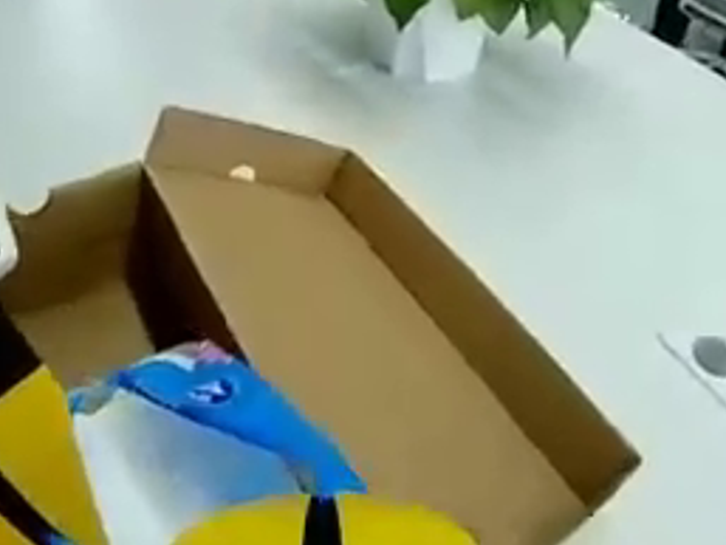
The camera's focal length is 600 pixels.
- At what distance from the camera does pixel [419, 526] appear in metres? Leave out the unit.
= 0.094
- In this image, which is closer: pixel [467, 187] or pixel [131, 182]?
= pixel [131, 182]
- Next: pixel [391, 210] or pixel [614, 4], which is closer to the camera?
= pixel [391, 210]
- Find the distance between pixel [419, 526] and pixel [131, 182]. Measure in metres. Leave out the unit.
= 0.308
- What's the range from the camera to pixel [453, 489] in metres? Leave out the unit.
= 0.249
